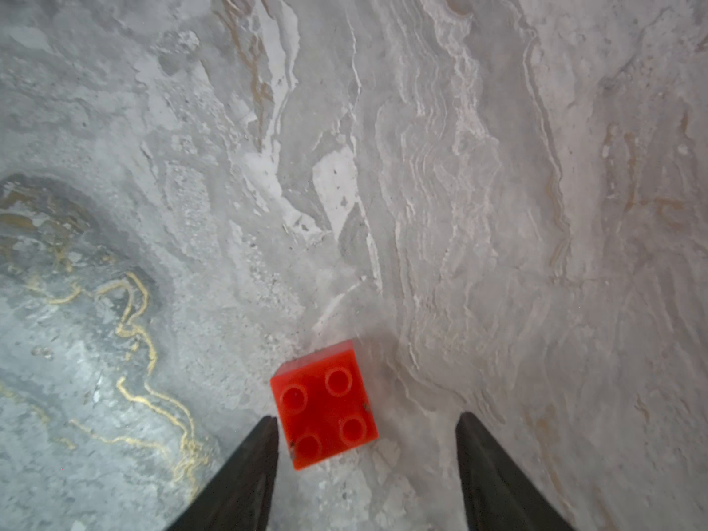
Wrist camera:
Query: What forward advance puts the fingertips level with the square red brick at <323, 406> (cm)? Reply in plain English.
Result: The axial distance from the jaws to the square red brick at <323, 406> is 1.3 cm.
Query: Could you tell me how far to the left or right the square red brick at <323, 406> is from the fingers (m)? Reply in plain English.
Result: Centering the tool tip on the square red brick at <323, 406> calls for a sideways translation of 0.018 m left.
